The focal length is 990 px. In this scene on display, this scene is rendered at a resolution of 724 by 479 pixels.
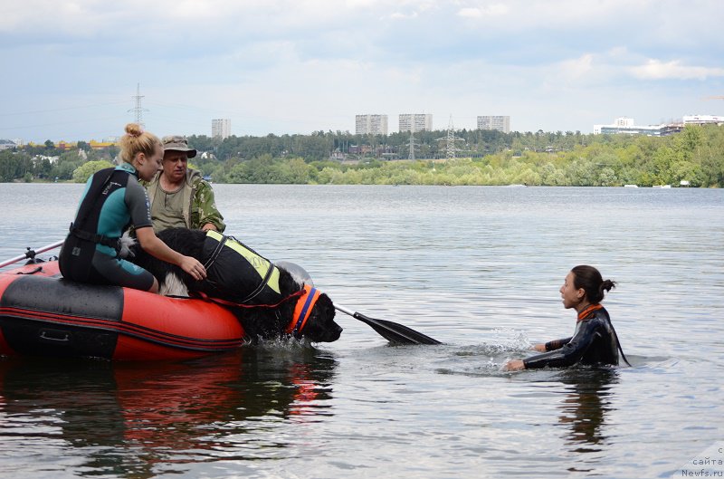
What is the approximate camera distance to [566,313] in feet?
42.0

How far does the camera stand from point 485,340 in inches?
420

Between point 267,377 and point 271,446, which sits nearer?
point 271,446

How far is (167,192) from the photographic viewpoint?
9961 mm

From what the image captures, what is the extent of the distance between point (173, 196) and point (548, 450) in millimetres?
5140

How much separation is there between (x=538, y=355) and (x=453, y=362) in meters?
0.99

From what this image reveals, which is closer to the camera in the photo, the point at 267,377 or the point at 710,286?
the point at 267,377

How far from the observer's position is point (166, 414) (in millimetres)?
7148

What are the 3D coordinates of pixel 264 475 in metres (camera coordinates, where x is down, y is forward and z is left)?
(1.34, 5.64, 0.55)

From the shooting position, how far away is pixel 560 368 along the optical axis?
8.75m

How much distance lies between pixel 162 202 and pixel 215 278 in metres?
1.24

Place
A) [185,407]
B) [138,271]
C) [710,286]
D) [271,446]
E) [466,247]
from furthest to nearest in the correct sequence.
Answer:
1. [466,247]
2. [710,286]
3. [138,271]
4. [185,407]
5. [271,446]

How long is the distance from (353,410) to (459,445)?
1.22 m

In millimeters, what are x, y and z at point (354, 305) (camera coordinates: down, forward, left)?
(899, 13523, 105)

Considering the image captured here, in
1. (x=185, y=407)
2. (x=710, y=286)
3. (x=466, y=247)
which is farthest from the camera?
(x=466, y=247)

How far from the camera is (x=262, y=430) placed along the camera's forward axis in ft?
22.0

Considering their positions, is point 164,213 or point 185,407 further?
point 164,213

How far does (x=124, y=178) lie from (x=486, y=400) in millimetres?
3490

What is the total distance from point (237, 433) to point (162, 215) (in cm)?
385

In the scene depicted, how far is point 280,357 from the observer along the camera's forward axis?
962 centimetres

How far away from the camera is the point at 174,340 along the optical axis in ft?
29.7

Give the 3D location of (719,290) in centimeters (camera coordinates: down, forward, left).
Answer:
(79, 1547, -557)

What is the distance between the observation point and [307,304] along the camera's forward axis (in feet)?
32.0
